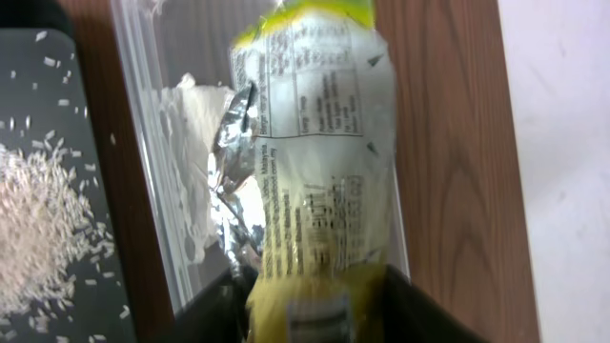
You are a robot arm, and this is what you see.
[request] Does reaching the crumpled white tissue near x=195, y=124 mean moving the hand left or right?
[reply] Left.
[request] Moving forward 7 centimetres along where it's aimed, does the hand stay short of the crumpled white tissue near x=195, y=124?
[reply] Yep
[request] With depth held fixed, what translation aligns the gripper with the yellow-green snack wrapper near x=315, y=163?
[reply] Roughly 0.3 centimetres to the right and 4.1 centimetres up.
